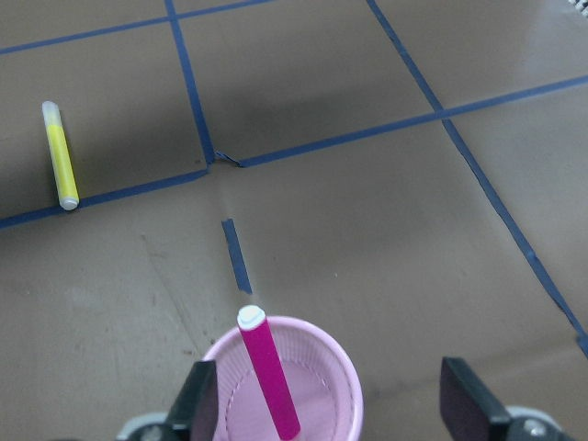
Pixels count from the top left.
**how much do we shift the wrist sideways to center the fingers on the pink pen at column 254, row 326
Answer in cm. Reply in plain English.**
Compared with the fingertips, the pink pen at column 254, row 326 sits off to the side by 3.3 centimetres left.

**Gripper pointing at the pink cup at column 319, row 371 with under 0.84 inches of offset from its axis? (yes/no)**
no

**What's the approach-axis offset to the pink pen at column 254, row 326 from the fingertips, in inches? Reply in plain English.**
The pink pen at column 254, row 326 lies ahead of the gripper tips, along the gripper axis, by 2.2 inches.

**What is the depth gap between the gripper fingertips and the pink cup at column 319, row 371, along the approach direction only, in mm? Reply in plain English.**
The forward offset of the pink cup at column 319, row 371 from the gripper's fingertips along the approach axis is 108 millimetres.

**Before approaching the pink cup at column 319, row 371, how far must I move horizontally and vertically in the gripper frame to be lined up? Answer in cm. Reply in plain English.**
To center the pink cup at column 319, row 371 on the tool axis, the gripper moves 0.3 centimetres right and 4.8 centimetres down.

